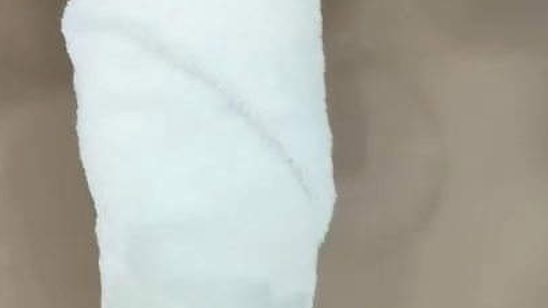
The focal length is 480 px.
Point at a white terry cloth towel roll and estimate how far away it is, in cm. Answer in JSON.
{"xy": [204, 228], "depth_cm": 13.3}
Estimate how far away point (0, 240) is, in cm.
20.0
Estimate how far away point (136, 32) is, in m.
0.12
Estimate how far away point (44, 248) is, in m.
0.20
